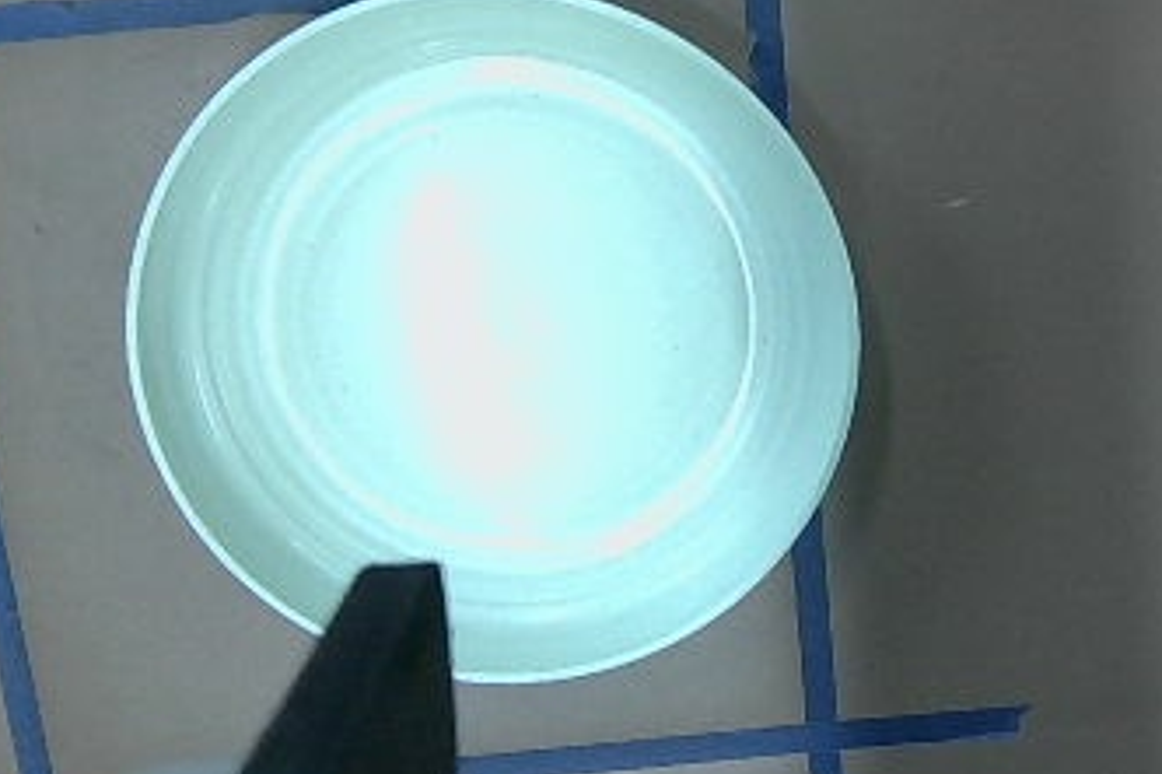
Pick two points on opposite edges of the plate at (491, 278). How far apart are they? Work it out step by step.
Physical span ~ 20.0 cm
Edge pixels: (143, 218), (845, 436)
Apparent span = sqrt((845 - 143)**2 + (436 - 218)**2) = 735 px
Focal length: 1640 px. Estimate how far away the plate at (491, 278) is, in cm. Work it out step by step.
Depth = focal length * physical span / apparent span = 1640 * 20.0 / 735 = 44.6 cm
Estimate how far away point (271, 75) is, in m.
0.435
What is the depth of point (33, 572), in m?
0.484
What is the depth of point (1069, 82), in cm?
46.2
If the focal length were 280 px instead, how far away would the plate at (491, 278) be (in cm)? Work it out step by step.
Depth = focal length * physical span / apparent span = 280 * 20.0 / 735 = 7.6 cm
